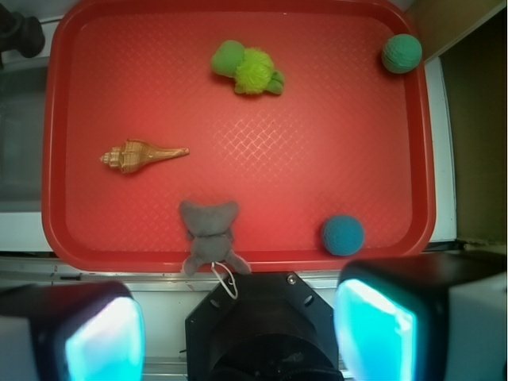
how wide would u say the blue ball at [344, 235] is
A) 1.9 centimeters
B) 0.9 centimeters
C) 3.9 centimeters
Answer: C
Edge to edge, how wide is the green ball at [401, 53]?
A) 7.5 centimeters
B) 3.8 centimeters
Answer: B
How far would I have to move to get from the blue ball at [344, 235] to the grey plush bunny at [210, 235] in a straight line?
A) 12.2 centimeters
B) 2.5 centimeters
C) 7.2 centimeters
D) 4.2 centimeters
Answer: A
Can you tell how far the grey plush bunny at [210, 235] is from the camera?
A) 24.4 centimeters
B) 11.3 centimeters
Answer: A
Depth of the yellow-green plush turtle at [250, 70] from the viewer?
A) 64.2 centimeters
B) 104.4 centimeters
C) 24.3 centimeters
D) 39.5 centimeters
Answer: C
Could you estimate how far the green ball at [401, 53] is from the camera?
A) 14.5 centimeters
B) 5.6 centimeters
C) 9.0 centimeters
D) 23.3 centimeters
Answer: D
